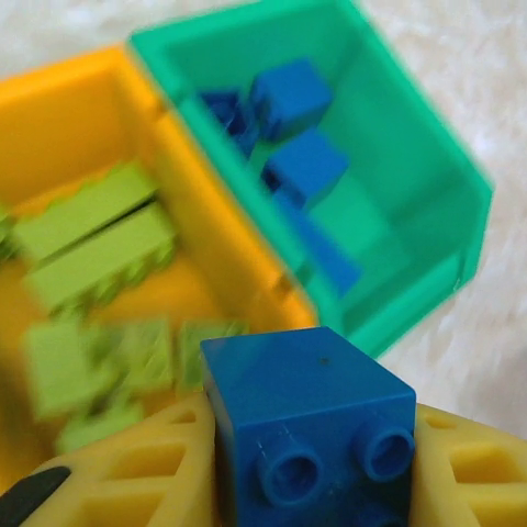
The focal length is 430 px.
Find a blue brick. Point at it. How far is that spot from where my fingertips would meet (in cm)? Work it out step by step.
Where the fingertips would meet: pixel (312, 424), depth ≈ 9.4 cm
Blue brick: pixel (307, 165), depth ≈ 23.9 cm
Forward = object depth − fingertip depth = 23.9 − 9.4 = 14.5 cm
Right of the fingertips ≈ -0.1 cm
Down from the fingertips ≈ -9.0 cm
Distance = √(forward² + right² + down²) = √(14.5² + (-0.1)² + (-9.0)²) = 17.1 cm
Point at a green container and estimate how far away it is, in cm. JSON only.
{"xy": [407, 211], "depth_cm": 26.3}
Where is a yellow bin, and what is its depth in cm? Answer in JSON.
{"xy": [46, 131], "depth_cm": 17.8}
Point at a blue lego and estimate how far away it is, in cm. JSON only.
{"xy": [314, 419], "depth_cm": 7.1}
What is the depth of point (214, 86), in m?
0.23
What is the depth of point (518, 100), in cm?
36.7
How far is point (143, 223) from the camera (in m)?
0.20
